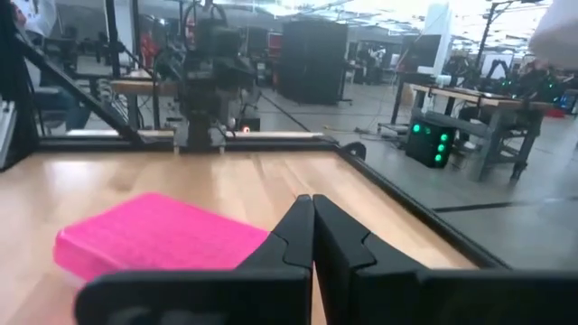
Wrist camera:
(1) What depth would a depth sensor at the camera report for pixel [228, 243]? Round it. Write numbers in words.
Solution: Twenty-nine centimetres.
(2) I need the actual distance from pixel [367, 209] to pixel [478, 190], not the on-screen one. Round it. Write numbers in words.
Solution: Two hundred eighty-two centimetres.
(3) Report the depth value at pixel [153, 236]. Round it. Write numbers in words.
Solution: Twenty-nine centimetres.
(4) Looking at this photo, what's the depth of pixel [490, 222]? Round it. Write numbers in words.
Solution: Two hundred twenty centimetres.
(5) Which of the two, pixel [433, 57] or pixel [88, 73], is further from the camera?
Solution: Pixel [433, 57].
(6) depth from camera for pixel [478, 190]
Round it. Write numbers in words.
Solution: Two hundred seventy-eight centimetres.
